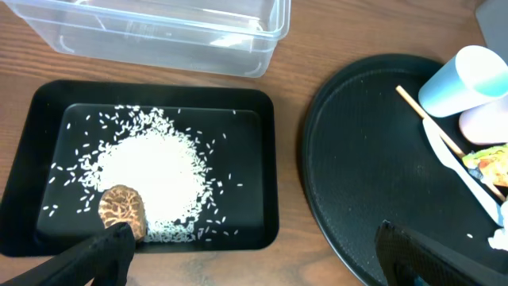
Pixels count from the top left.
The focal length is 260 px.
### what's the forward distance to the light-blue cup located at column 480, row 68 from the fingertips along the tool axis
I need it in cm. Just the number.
28.4

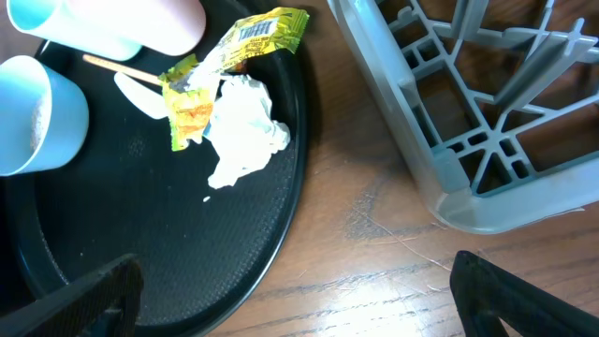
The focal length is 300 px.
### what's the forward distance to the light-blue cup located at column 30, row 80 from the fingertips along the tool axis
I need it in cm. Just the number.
23.8

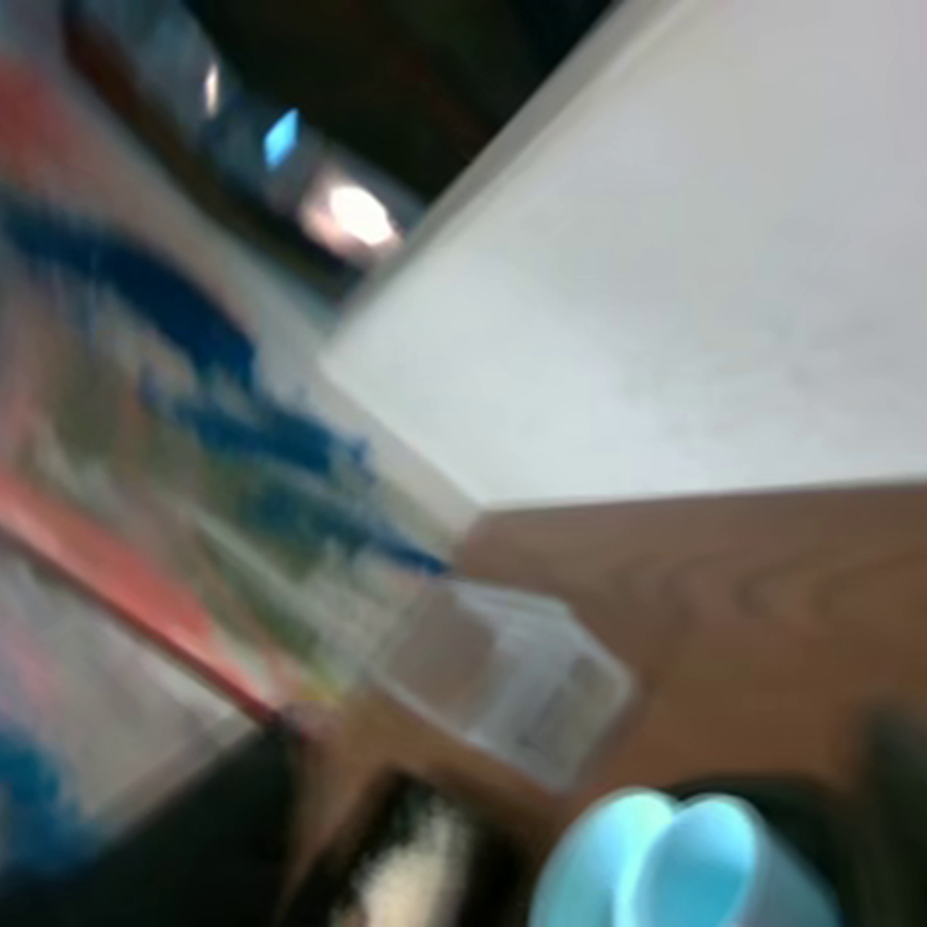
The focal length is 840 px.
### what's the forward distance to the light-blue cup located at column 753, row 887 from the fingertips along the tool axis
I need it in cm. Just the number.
18.5

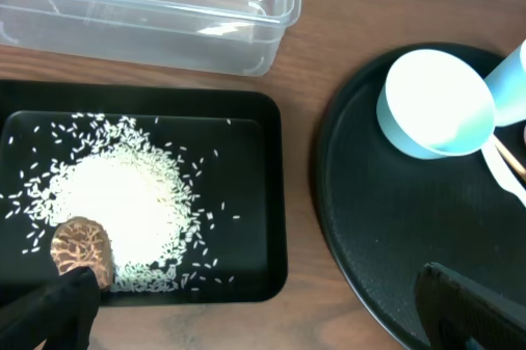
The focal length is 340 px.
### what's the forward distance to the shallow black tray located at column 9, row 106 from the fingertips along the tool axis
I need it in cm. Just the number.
23.1

